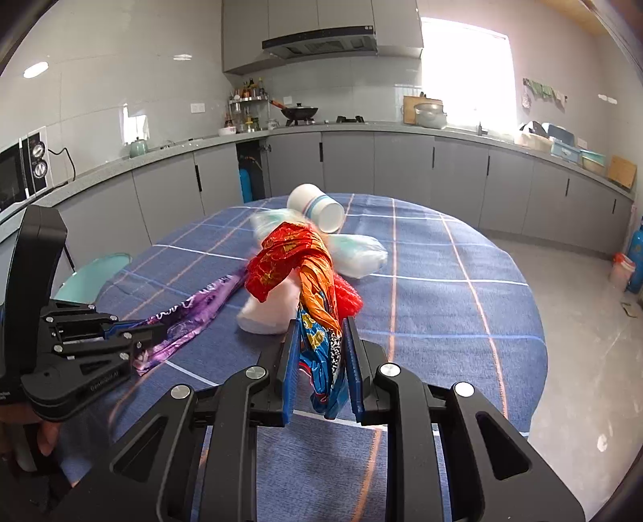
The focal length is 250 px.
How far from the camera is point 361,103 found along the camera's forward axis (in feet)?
6.14

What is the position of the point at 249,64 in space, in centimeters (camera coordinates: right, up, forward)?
(-61.4, 180.1, 164.5)

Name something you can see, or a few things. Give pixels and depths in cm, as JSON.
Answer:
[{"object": "worktop", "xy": [442, 289], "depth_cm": 24.1}]

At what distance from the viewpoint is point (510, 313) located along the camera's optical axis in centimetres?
18.9

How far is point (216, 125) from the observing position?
185.1 cm

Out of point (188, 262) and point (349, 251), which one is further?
point (188, 262)

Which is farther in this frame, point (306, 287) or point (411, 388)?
point (306, 287)

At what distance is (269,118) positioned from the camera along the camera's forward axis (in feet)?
7.05

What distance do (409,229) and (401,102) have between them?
2036 millimetres

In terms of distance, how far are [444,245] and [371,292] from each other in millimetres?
157

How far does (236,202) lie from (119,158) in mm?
880

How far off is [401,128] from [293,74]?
126.9 cm

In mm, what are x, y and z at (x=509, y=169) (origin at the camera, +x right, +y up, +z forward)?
(1397, 682, 1305)

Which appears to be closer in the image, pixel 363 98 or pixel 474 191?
pixel 474 191

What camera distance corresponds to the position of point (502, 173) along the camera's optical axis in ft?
4.40

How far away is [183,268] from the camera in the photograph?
0.31 m

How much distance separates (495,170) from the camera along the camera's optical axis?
4.448 feet

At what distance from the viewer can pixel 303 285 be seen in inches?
5.01
